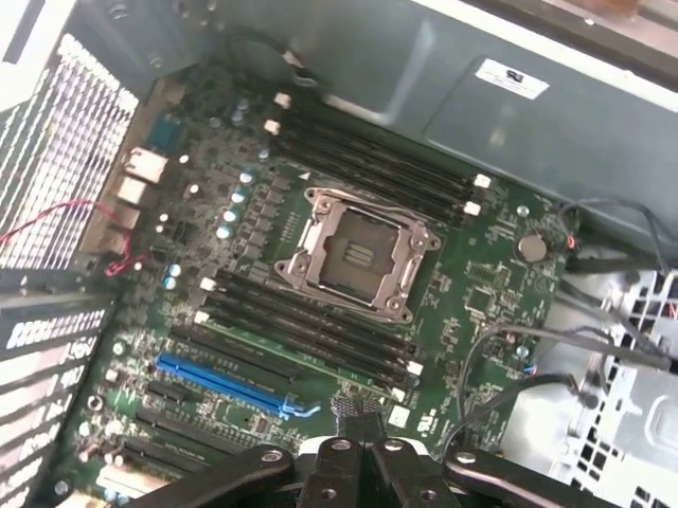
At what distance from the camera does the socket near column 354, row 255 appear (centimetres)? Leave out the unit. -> 29.4
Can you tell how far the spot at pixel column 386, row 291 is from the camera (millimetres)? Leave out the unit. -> 290
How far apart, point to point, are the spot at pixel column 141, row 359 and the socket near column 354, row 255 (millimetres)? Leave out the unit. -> 165
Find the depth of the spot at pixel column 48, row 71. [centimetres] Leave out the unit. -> 16.2
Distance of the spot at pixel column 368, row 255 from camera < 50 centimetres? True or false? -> True
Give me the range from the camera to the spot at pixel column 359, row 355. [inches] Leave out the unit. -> 11.4
